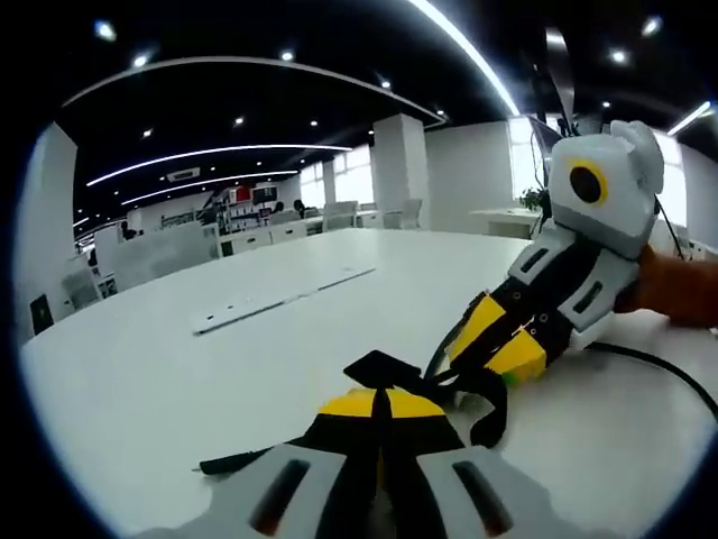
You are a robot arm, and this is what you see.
lens-to-pixel <509, 190> distance	3.9 m
which farther pixel <240, 184> vs pixel <390, 208>	pixel <240, 184>
pixel <452, 133> depth value	4.3 m
farther object (pixel <290, 197> | pixel <535, 352>)	pixel <290, 197>
pixel <415, 157> camera distance	3.9 m
